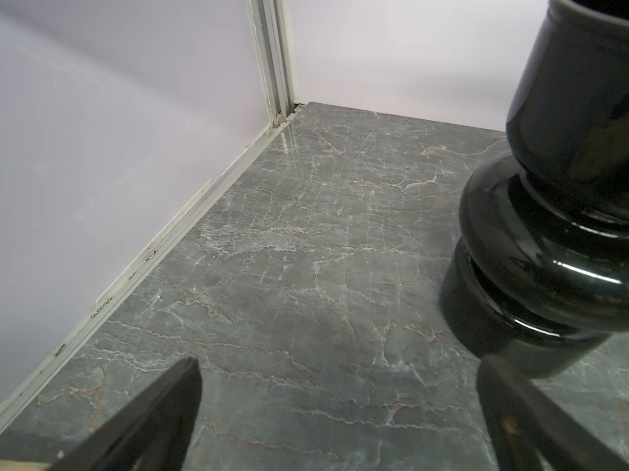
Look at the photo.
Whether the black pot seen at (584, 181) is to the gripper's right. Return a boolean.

True

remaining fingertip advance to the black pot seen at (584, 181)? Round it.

~4 centimeters

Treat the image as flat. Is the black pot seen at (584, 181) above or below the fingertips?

Above

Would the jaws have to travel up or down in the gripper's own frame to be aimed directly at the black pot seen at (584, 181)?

Up

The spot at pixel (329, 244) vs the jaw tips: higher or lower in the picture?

Higher

